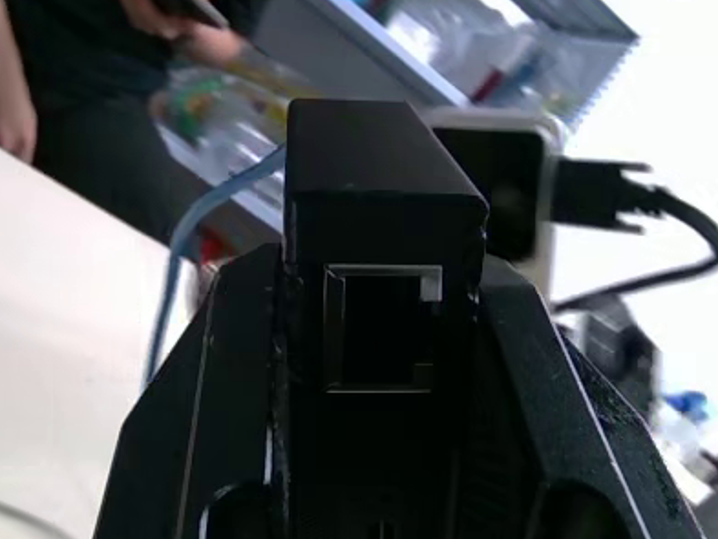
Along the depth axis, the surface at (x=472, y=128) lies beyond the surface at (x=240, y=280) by 11.7cm.
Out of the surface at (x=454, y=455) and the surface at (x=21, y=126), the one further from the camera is the surface at (x=21, y=126).
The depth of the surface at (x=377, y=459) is 8.5cm.
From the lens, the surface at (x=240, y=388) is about 6.8cm away.
